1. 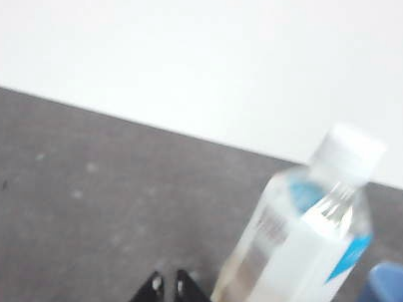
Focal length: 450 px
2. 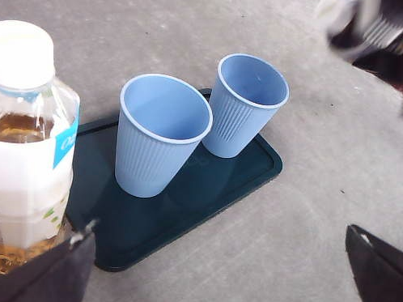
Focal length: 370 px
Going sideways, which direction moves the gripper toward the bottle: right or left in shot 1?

right

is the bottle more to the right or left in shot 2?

left

